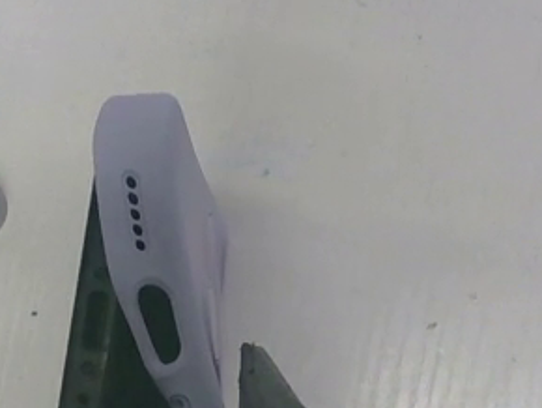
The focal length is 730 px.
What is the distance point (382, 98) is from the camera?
0.265 m

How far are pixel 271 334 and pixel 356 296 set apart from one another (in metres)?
0.031

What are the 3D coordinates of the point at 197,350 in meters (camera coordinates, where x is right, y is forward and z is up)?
(-0.011, 0.110, -0.022)

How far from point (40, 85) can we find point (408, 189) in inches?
5.47

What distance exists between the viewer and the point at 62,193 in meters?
0.261

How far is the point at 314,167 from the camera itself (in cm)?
26.0

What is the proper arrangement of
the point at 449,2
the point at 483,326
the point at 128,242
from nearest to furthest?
the point at 128,242
the point at 483,326
the point at 449,2

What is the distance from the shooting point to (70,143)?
265 millimetres

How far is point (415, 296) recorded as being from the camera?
25.0 cm

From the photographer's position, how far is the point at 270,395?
111mm

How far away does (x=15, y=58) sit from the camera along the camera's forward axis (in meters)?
0.272

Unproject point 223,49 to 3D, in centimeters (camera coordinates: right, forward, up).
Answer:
(-1.8, 27.0, 5.5)

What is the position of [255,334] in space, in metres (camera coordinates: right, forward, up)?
(-0.006, 0.249, -0.045)

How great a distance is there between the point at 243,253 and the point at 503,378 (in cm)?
9.7

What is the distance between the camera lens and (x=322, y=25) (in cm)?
27.1

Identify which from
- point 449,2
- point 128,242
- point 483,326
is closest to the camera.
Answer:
point 128,242

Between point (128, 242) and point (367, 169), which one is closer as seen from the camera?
point (128, 242)

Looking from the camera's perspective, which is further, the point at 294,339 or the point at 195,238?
the point at 294,339

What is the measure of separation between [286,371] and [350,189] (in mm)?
67

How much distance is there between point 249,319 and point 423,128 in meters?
0.090

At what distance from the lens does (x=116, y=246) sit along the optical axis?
0.348ft

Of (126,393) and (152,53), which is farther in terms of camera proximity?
(152,53)
